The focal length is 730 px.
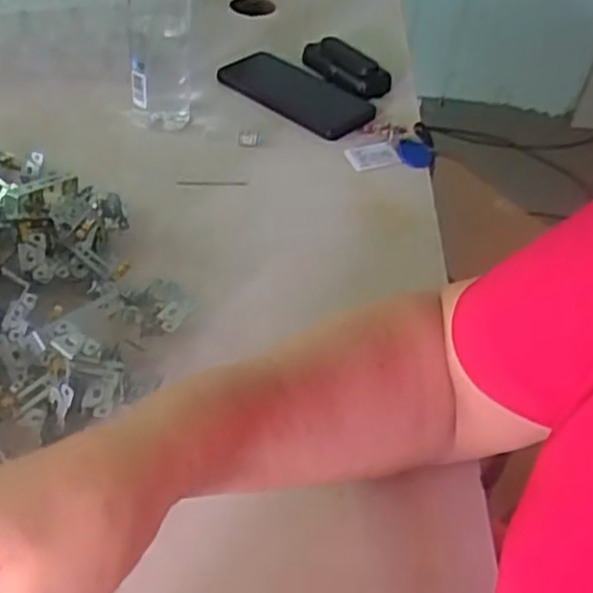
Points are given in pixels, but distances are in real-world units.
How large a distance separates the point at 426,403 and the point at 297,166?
0.378 m

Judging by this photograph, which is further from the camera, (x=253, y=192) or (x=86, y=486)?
(x=253, y=192)

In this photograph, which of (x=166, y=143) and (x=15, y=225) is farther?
(x=166, y=143)

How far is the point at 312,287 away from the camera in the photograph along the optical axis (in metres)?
0.590

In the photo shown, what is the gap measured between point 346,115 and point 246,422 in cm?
52.9

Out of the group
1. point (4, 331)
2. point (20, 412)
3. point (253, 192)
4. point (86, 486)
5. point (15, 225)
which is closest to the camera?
point (86, 486)

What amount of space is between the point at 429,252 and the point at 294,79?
0.322 metres

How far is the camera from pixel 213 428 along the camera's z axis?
0.296 m

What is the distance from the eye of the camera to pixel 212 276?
57.0 centimetres

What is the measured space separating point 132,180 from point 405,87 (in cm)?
33.5

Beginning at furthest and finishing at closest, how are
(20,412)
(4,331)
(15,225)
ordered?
(15,225) → (4,331) → (20,412)

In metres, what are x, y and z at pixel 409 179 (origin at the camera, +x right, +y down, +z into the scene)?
(0.108, -0.112, 0.718)

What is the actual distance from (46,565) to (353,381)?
0.175m

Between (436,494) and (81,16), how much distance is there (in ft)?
2.009

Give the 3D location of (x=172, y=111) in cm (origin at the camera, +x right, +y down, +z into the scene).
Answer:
(-12.9, -19.0, 75.8)

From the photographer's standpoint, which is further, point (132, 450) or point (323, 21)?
point (323, 21)

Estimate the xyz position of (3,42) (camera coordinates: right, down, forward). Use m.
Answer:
(-0.295, -0.256, 0.730)

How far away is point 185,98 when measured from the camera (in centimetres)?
79.2

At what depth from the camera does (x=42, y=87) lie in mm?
759

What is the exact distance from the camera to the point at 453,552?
0.426m

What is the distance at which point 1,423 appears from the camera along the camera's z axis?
42.3 centimetres

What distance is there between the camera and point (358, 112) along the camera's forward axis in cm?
78.5

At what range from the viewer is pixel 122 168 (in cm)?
67.1
